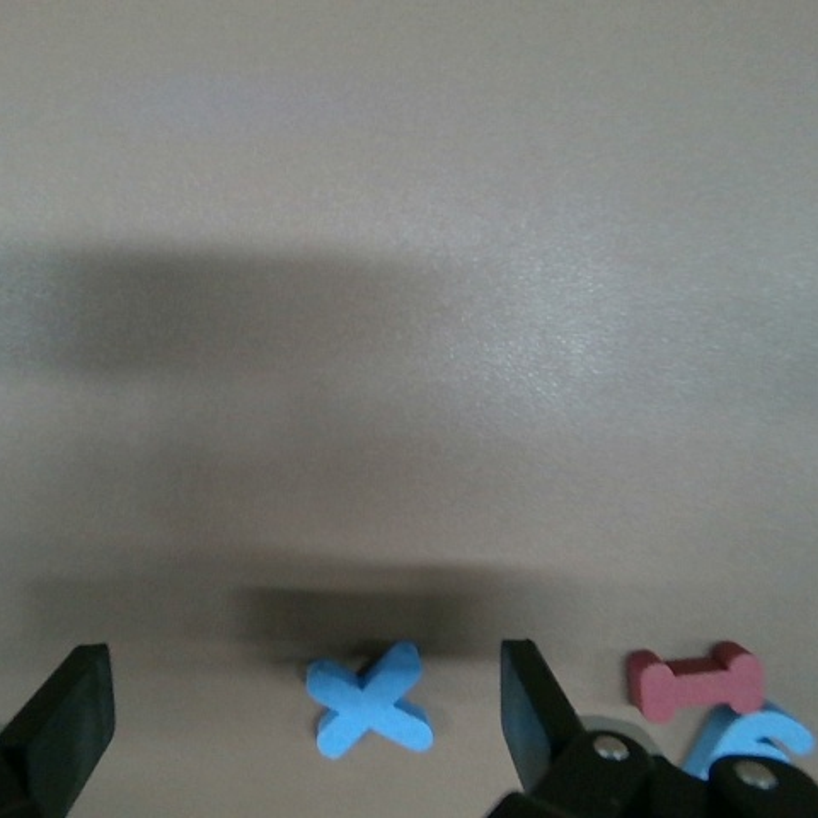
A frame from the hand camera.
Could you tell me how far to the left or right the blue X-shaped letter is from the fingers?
1.5 cm to the right
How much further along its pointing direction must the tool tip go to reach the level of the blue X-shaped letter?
0.7 cm
